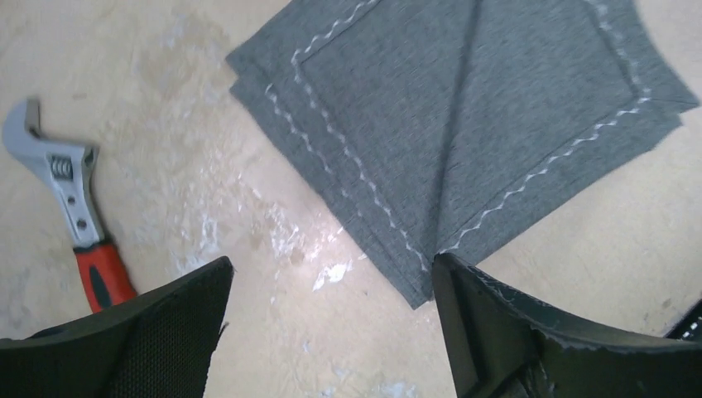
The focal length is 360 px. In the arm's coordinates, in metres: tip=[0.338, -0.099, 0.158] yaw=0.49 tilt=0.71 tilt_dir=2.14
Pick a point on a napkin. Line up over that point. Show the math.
Napkin: pixel (463, 108)
Going straight down, the gripper lands at: (356, 212)
Error right in the picture: about 0.082 m
Error up in the picture: about 0.082 m
Picture right, in the arm's axes = (cos(yaw), sin(yaw)) = (cos(0.49), sin(0.49)) = (0.882, 0.471)
Picture up, in the arm's axes = (-sin(yaw), cos(yaw)) = (-0.471, 0.882)
Move = error right * picture right + error up * picture up = 0.082 * (0.882, 0.471) + 0.082 * (-0.471, 0.882) = (0.034, 0.111) m
Goal = tip + move = (0.338, -0.099) + (0.034, 0.111) = (0.372, 0.012) m
Length of the move = sqrt(0.034^2 + 0.111^2) = 0.116 m
Lined up to begin with (within 0.02 m)? 0.116 >= 0.02, so no
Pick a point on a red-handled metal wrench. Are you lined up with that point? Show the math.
Red-handled metal wrench: pixel (69, 206)
Going straight down, the gripper lands at: (356, 212)
Error right in the picture: about -0.236 m
Error up in the picture: about 0.002 m
Picture right, in the arm's axes = (cos(yaw), sin(yaw)) = (cos(0.49), sin(0.49)) = (0.882, 0.471)
Picture up, in the arm's axes = (-sin(yaw), cos(yaw)) = (-0.471, 0.882)
Move = error right * picture right + error up * picture up = -0.236 * (0.882, 0.471) + 0.002 * (-0.471, 0.882) = (-0.209, -0.109) m
Goal = tip + move = (0.338, -0.099) + (-0.209, -0.109) = (0.129, -0.208) m
Length of the move = sqrt((-0.209)^2 + (-0.109)^2) = 0.236 m
Lined up (within 0.02 m)? 0.236 >= 0.02, so no
